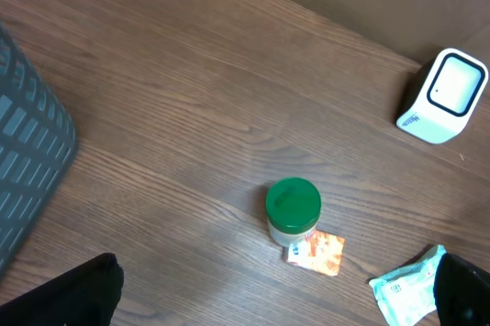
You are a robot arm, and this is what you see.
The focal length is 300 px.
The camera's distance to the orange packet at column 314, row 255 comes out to 40.4cm.
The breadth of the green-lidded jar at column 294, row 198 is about 6.1cm.
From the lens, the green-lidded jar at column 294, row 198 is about 35.5cm away.
